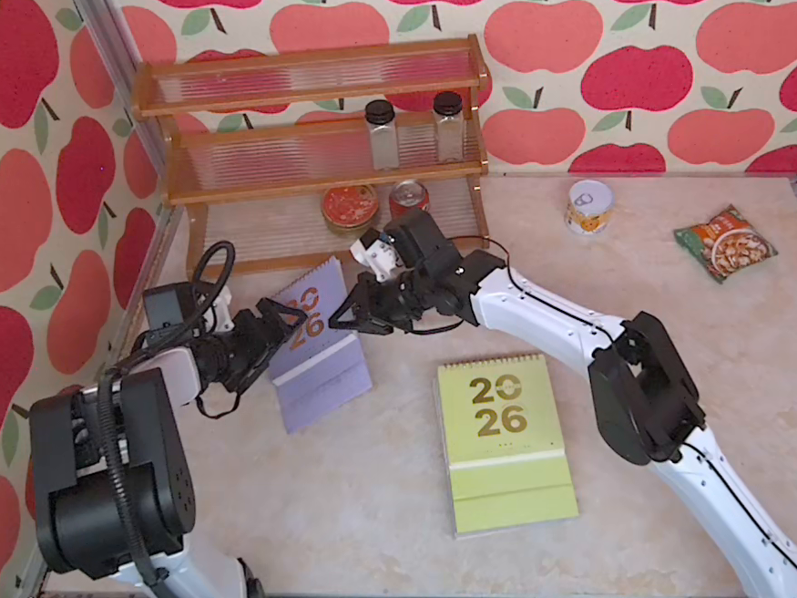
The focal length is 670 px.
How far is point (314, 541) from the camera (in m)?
0.835
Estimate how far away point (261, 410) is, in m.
0.939
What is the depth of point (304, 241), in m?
1.133
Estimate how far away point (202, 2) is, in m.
1.009
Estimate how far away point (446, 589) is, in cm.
79.6
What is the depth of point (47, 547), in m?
0.455
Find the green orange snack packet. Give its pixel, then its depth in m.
(723, 245), 1.093 m
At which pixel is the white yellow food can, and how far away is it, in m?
(589, 201), 1.113 m
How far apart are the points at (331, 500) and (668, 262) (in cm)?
64.5
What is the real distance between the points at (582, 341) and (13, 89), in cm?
74.7
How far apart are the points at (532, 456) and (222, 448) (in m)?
0.419
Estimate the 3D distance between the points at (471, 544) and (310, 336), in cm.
35.2
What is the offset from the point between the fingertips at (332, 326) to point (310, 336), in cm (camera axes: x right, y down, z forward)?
-3.4, 1.6, 1.4
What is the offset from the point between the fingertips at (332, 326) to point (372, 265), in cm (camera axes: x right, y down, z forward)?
6.1, -8.7, -2.8
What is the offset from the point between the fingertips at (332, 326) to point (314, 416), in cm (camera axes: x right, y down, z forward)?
-2.1, 12.1, -1.6
